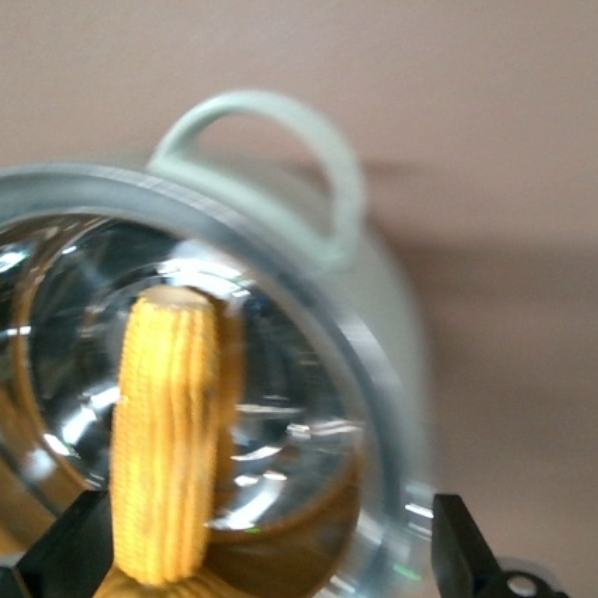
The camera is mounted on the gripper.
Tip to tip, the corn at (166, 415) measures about 13cm.
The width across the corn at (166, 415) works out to 5cm.
